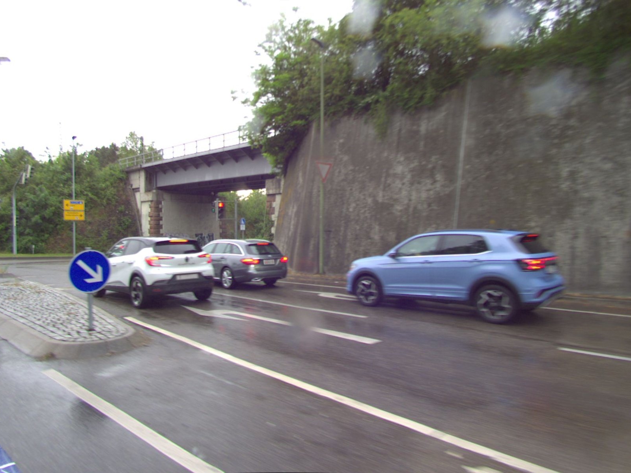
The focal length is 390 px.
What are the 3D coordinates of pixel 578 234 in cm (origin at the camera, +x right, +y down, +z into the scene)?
(582, -4, 921)

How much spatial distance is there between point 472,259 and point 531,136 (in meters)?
5.08

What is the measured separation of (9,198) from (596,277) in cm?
4235

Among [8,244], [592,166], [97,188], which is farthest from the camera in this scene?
[97,188]

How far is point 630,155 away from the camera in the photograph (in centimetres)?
889

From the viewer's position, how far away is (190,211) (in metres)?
41.6

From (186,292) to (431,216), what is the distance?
7163 millimetres

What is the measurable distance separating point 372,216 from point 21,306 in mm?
9728

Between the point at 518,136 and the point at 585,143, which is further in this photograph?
the point at 518,136

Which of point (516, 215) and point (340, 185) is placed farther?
point (340, 185)

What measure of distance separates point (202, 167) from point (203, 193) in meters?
10.2

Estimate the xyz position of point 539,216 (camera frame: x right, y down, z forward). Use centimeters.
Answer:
(534, -45, 984)

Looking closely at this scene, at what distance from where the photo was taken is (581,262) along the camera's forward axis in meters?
9.07

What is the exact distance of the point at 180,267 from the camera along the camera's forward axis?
8.25 meters

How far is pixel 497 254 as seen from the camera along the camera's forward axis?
685 centimetres

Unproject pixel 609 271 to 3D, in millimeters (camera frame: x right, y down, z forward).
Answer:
(6153, 722, 8768)

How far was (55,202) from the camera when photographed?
113 ft

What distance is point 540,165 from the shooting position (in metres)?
9.97

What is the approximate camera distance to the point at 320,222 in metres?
14.1

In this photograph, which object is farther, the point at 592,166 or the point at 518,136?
the point at 518,136

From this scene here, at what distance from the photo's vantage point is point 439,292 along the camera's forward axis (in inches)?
291

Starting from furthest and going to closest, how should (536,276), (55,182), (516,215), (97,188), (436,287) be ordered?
1. (97,188)
2. (55,182)
3. (516,215)
4. (436,287)
5. (536,276)

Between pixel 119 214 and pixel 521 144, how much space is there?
3828 cm
